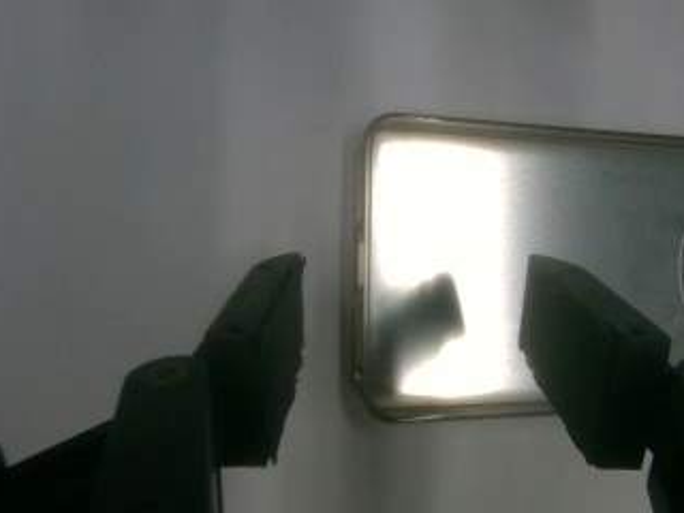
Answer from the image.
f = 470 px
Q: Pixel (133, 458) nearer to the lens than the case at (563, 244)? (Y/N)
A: Y
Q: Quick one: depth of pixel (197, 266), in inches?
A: About 5 inches
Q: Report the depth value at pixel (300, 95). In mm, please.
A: About 127 millimeters
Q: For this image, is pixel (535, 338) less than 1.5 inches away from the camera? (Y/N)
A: N
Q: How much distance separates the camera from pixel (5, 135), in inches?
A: About 5 inches
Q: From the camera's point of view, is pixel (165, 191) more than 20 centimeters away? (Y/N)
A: N
